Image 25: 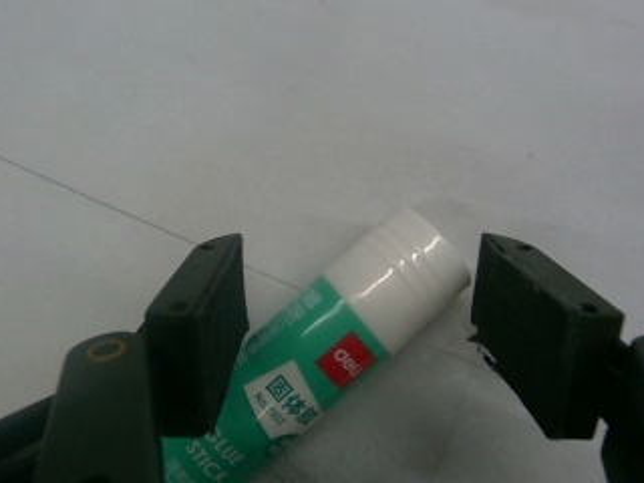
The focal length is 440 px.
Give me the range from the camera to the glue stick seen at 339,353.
3.7 in

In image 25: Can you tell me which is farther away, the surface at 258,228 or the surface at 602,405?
the surface at 258,228

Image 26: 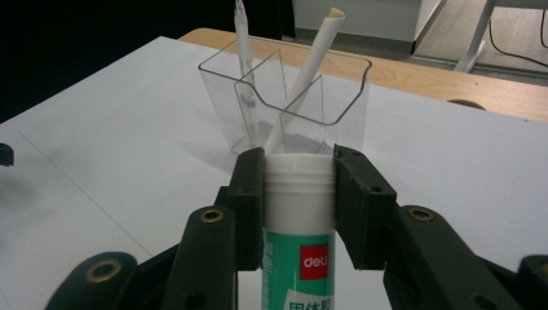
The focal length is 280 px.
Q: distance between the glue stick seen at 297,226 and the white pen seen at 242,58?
7.9 in

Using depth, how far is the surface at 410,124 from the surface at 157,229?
10.5 in

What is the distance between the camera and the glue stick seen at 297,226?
3.5 in

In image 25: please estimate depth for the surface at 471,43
5.2 in

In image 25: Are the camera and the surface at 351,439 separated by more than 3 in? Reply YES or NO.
YES

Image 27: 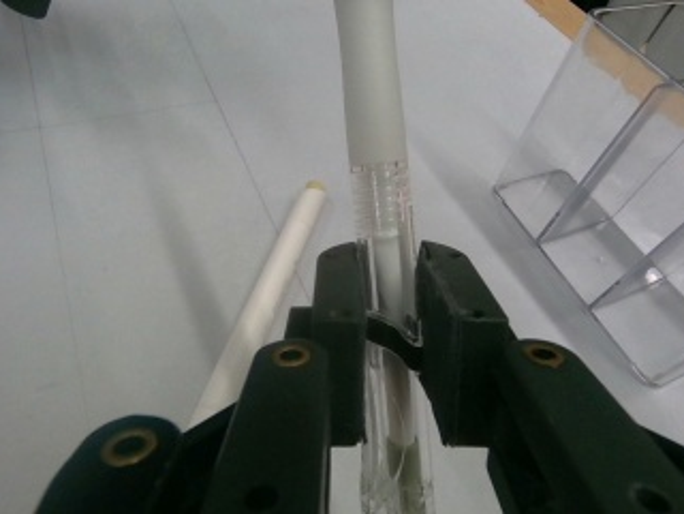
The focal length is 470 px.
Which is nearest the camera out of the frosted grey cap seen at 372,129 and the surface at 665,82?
the frosted grey cap seen at 372,129

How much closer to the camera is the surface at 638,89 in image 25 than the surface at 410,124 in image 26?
6.6 in

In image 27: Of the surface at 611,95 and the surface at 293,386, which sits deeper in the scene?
the surface at 611,95

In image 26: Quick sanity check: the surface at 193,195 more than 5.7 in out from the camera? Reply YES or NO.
YES

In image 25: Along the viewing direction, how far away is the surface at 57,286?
5.1 in

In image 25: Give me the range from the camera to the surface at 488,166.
4.9 in

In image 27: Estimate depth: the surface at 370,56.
3.9 in

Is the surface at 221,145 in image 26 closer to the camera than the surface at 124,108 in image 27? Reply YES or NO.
NO

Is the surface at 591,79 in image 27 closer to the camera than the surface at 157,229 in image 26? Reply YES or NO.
YES

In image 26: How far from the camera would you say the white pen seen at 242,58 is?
10.0 in

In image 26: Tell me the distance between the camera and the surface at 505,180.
9.1 in

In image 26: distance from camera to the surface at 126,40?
36.9 in

